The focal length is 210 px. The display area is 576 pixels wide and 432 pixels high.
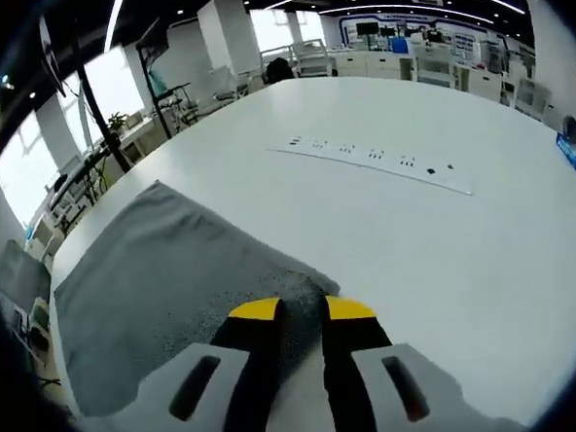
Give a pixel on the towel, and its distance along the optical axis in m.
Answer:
(159, 281), 0.175 m

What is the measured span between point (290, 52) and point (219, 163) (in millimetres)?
2705

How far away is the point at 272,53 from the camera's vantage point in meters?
2.284

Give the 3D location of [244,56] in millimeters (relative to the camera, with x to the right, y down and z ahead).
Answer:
(-915, -3187, 3183)

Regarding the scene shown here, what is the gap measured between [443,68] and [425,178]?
7.831 ft

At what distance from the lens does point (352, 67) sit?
1.895 metres

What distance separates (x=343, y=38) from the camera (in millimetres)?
4387

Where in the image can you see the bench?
(480, 262)

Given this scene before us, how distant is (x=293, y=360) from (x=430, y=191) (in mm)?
199

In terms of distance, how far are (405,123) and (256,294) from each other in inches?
13.67

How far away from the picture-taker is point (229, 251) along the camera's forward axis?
0.595ft

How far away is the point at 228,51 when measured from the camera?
288.4 centimetres

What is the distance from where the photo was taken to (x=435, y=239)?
0.140 meters

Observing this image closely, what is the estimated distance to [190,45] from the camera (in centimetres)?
299.0

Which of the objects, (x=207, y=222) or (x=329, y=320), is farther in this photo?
(x=207, y=222)

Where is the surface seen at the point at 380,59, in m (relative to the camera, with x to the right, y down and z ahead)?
(1.022, -1.733, 1.630)

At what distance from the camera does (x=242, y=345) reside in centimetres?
6.8

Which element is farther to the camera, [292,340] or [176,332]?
[176,332]

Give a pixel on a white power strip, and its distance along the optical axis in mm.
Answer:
(378,161), 230 mm

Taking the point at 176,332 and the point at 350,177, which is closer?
the point at 176,332
